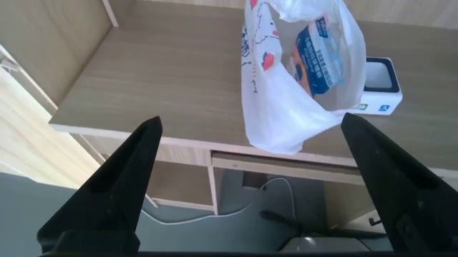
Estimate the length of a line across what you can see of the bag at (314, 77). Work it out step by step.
Real size ≈ 21.2 cm
Opposite edges: (241, 77), (365, 77)
Size in pixels = 365 − 241 = 124 px
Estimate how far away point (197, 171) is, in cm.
104.4
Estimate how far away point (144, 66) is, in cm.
55.6
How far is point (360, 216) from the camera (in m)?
0.778
